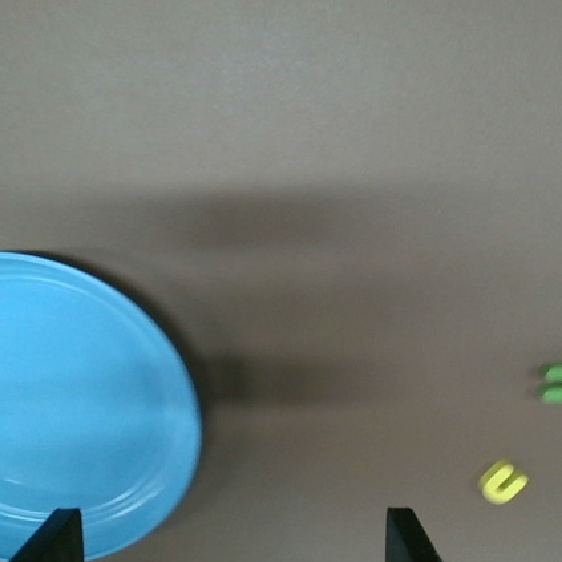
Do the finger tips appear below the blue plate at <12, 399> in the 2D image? yes
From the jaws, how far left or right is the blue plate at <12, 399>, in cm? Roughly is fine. left by 14
